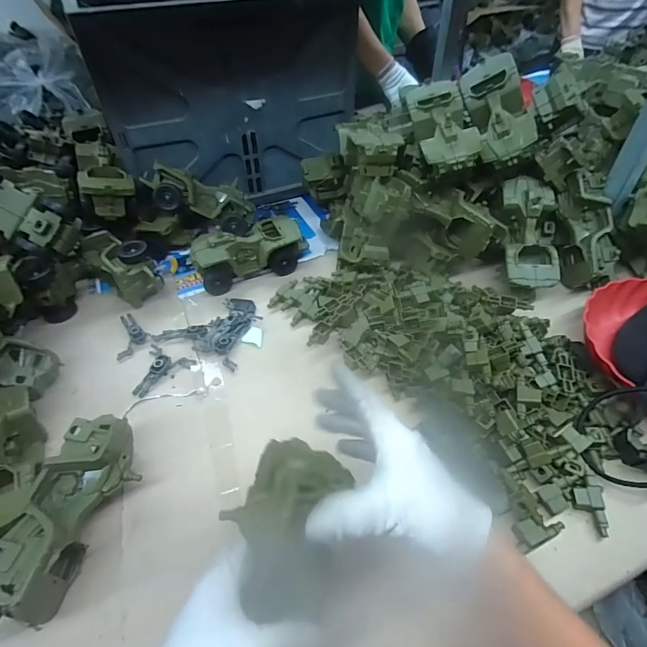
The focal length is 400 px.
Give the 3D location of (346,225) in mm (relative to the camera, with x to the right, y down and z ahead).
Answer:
(37, -157, 637)

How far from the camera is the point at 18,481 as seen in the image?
38.5 centimetres

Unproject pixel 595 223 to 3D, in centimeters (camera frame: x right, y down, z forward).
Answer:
(41.8, -15.3, 61.0)

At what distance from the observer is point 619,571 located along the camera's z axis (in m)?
0.381

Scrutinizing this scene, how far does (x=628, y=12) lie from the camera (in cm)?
144.5

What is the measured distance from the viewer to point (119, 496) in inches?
16.78

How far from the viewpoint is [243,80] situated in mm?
652

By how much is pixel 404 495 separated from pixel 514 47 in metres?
2.371

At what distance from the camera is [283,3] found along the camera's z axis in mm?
604

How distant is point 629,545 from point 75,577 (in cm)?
53.4

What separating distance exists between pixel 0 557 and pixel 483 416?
46.5 cm

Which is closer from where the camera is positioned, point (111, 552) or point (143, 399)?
point (111, 552)

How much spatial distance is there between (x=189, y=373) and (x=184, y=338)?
0.062 m

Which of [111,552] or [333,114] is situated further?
[333,114]

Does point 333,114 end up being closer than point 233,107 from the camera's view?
No

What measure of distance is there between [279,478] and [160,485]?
23.3cm

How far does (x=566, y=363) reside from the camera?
511mm

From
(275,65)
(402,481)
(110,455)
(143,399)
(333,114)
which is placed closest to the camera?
(402,481)

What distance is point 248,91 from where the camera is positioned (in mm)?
664

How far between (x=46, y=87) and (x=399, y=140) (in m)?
1.484

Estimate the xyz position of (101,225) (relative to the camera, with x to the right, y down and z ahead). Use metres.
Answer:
(-0.353, -0.157, 0.634)

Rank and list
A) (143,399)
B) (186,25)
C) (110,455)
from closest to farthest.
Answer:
1. (110,455)
2. (143,399)
3. (186,25)

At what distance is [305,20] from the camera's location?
63.2 centimetres
